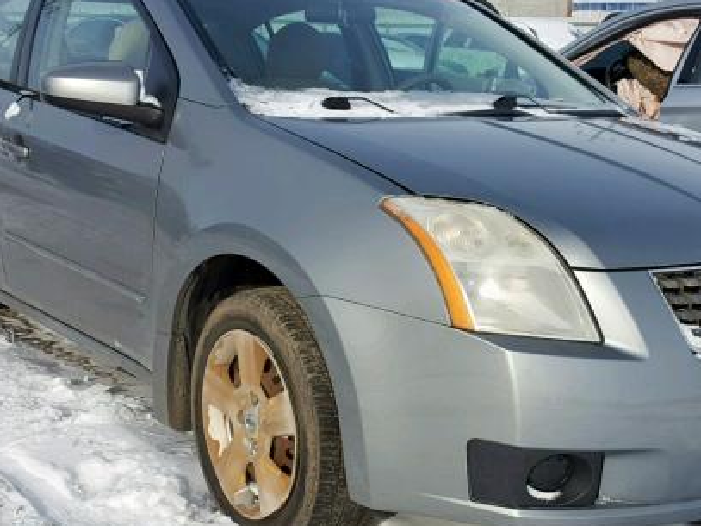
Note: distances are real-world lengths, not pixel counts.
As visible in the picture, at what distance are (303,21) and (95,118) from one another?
731 millimetres

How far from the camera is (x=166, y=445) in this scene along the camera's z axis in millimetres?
3519

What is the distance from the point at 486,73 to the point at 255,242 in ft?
4.66

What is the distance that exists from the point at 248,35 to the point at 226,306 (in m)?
0.93

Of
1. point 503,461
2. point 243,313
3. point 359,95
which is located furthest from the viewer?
point 359,95

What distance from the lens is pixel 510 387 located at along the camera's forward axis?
2.29 metres

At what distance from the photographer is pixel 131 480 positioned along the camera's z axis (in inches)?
127

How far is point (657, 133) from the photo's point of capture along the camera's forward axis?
3.38m

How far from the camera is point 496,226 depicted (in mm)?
2441

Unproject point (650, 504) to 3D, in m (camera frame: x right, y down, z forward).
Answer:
(0.66, 0.53, 2.36)

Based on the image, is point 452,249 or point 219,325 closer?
point 452,249

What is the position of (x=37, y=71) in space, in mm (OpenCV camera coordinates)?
(-1141, -695, 4046)

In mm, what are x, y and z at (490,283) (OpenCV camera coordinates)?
(306, 45, 2375)

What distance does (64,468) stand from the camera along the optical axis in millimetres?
3305

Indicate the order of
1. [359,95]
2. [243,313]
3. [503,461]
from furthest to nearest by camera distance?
[359,95]
[243,313]
[503,461]

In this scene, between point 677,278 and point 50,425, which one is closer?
point 677,278

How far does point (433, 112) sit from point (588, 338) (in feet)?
3.76

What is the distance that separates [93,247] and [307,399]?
3.82 feet

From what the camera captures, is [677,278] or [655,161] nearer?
[677,278]

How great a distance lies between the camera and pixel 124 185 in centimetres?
327

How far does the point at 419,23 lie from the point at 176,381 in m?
1.62

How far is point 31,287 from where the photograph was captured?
3912mm

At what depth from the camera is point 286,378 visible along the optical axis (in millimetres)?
2657
